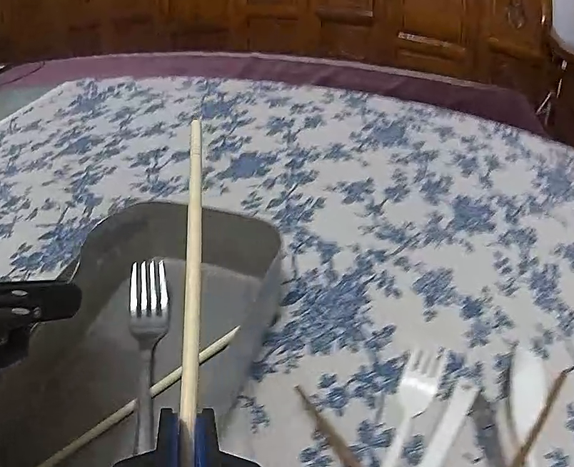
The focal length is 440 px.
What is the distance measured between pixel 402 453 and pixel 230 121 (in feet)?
1.46

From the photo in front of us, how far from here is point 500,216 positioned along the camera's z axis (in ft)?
1.34

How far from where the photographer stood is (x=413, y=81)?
3.533 feet

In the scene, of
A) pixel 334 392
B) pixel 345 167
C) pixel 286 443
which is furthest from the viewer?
pixel 345 167

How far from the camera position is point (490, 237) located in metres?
0.38

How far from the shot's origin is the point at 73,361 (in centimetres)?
25.3

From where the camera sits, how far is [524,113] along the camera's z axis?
974 mm

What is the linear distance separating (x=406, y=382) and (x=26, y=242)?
0.34m

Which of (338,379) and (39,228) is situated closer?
(338,379)

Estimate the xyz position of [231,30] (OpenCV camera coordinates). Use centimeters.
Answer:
(-13.9, -64.1, 127.3)

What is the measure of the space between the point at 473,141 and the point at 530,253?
0.22 metres

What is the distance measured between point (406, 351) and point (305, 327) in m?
0.07

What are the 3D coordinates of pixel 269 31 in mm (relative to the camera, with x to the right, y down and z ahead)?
(-23, -614, 1243)

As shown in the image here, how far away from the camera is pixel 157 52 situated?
4.445 ft

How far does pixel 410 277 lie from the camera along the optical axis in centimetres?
33.1

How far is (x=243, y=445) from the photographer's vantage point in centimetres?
21.8

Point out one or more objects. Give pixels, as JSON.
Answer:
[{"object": "pale chopstick", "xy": [193, 262]}]

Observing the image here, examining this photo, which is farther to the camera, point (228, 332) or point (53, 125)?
point (53, 125)
